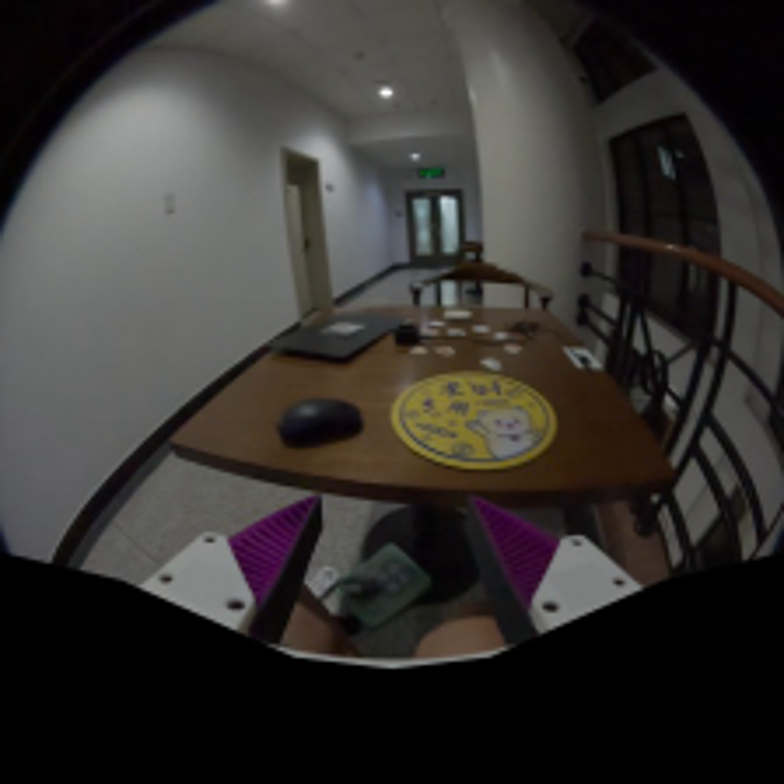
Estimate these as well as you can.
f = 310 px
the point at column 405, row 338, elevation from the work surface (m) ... 0.016
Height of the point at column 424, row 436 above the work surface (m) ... 0.000
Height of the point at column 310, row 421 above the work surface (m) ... 0.026
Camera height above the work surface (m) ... 0.225
